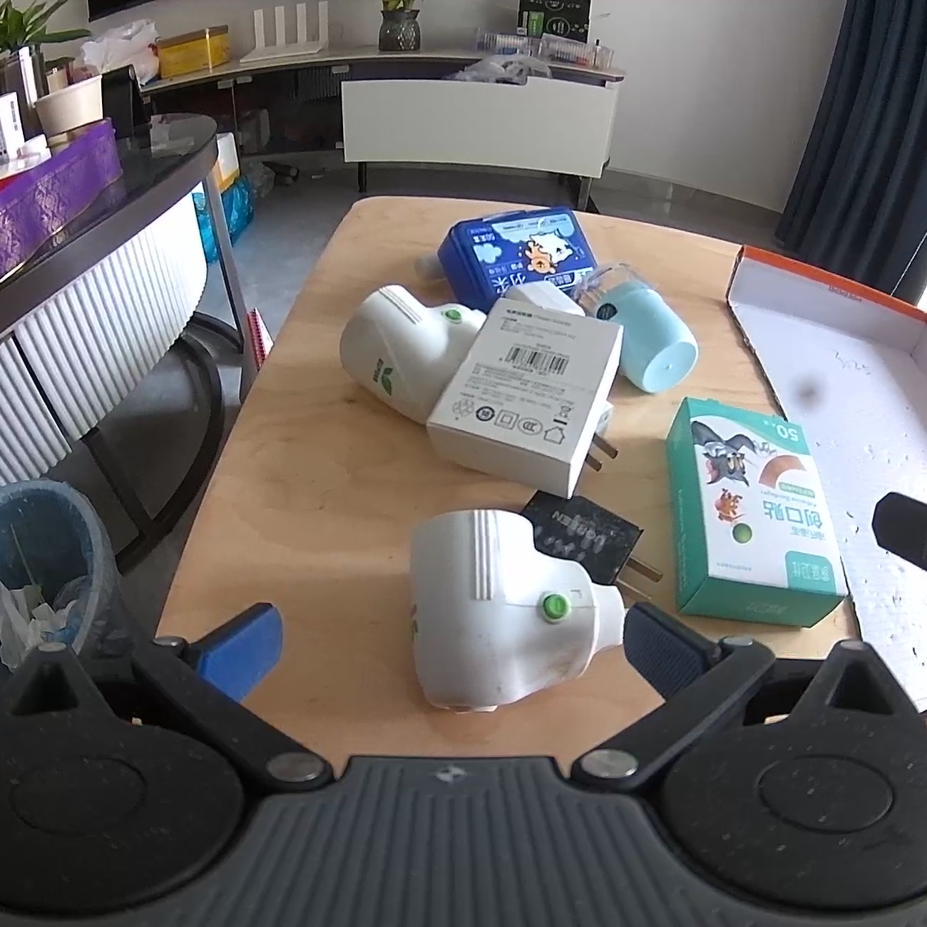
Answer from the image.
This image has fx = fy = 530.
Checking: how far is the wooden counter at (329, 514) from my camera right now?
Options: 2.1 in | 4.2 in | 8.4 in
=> 8.4 in
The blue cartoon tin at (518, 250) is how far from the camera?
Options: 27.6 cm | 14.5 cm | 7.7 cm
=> 27.6 cm
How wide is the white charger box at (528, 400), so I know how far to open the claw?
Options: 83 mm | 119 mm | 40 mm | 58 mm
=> 58 mm
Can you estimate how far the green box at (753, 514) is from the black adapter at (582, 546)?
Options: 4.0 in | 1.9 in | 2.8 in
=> 2.8 in
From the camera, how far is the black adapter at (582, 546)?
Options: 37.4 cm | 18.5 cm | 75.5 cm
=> 18.5 cm
